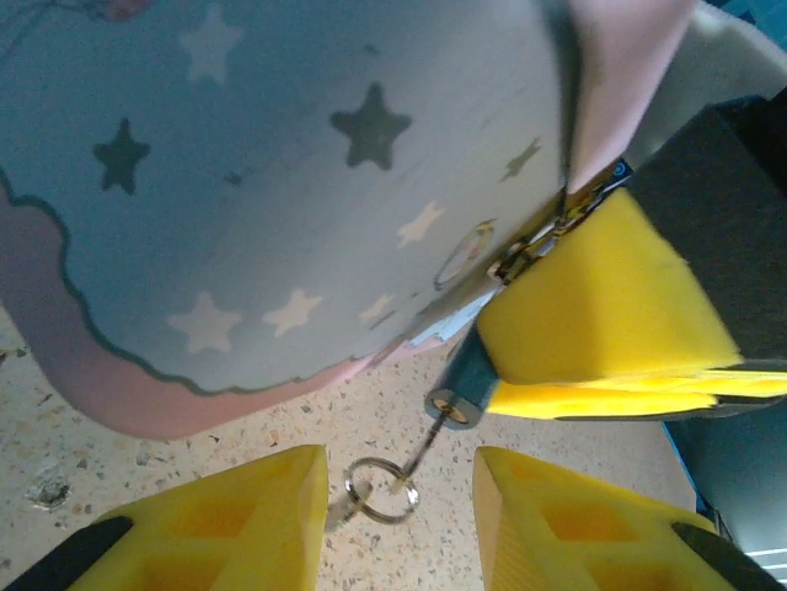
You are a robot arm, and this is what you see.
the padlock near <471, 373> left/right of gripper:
right
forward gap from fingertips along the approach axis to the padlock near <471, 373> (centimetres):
0.9
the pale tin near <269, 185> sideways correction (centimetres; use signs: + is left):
1.2
